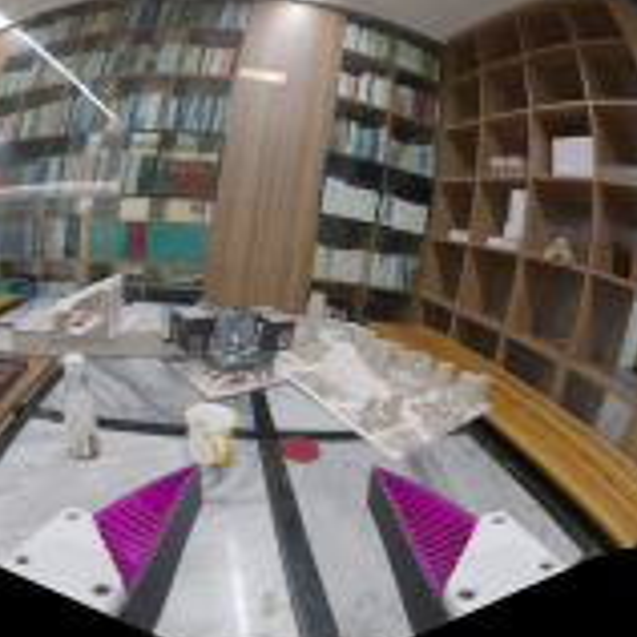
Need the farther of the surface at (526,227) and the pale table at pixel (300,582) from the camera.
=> the surface at (526,227)
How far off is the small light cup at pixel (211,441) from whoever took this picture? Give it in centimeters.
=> That's 60.2cm.
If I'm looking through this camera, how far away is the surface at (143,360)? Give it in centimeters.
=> It's 101.9cm away.
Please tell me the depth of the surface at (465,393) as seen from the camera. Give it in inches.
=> Its depth is about 43.4in.
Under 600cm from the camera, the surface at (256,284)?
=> Yep
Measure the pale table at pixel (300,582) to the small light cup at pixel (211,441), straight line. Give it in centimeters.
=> About 30.9cm, straight-line.
